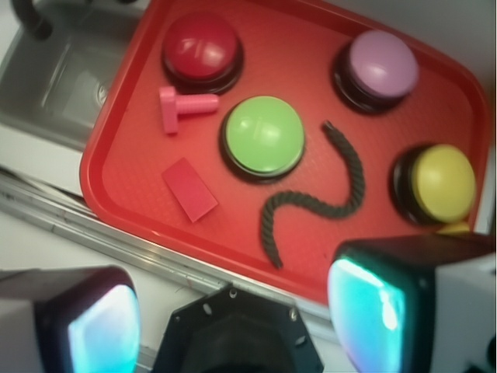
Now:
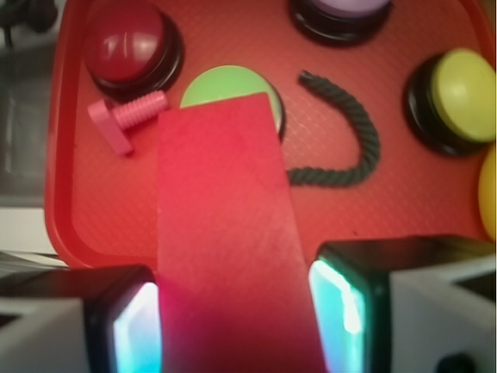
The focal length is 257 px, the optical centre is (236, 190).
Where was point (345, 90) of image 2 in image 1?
[353, 146]
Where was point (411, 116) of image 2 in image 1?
[393, 182]
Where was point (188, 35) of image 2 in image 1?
[249, 59]
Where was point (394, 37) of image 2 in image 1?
[402, 120]
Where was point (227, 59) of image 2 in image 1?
[274, 90]
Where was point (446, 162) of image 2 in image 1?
[407, 224]
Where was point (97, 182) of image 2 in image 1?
[135, 147]
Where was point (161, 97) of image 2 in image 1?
[215, 100]
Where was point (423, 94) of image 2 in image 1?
[407, 170]
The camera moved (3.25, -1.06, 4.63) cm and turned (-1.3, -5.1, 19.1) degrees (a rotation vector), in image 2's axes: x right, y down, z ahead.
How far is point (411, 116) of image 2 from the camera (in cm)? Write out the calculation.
Same point in image 1: (393, 182)
Lens distortion: too large to triangulate
Depth by eye ≈ 19.1 cm
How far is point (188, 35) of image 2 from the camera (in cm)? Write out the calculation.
Same point in image 1: (249, 59)
Lens distortion: small
Without the rotation = (249, 59) rotated by (1.3, 5.1, -19.1) degrees = (227, 51)
Parallax in x = 227 − 188 = 39 px
Pixels from centre = 227 − 236 = -9 px
Depth = (focal length × move right − pixels from centre × move ahead) / parallax = (257 × 3.25 − (-9) × 4.63) / 39 = (835.25 − (-41.67)) / 39 = 876.92 / 39 = 22.5 cm
